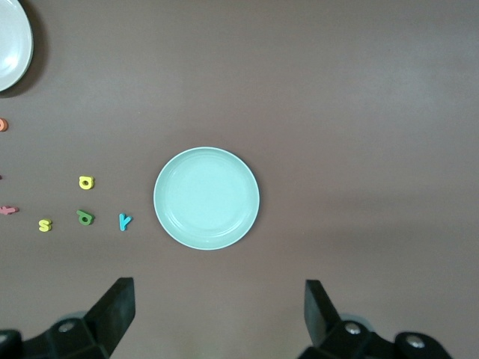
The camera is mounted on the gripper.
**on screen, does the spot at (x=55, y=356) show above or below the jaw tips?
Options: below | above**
below

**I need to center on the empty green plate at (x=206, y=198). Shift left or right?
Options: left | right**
left

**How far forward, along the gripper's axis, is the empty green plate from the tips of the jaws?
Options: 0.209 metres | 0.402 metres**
0.402 metres

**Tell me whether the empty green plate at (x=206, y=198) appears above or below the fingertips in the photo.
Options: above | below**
above

